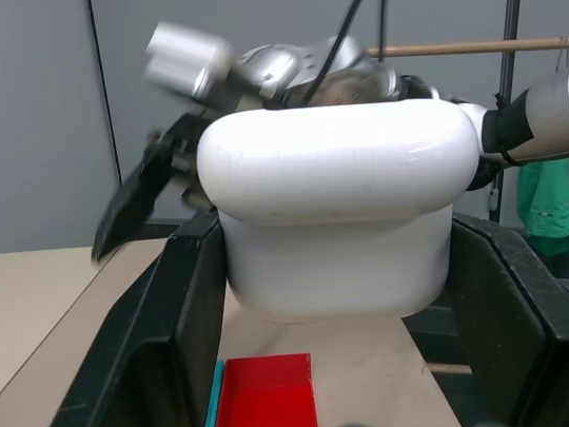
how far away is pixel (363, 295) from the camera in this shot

8.9 cm.

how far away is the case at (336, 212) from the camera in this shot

7.6 cm.

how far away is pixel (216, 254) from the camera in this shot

8.7 cm.

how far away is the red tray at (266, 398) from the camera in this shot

33.7 cm.

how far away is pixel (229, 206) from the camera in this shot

7.6 cm.

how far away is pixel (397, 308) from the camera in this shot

9.0 cm.

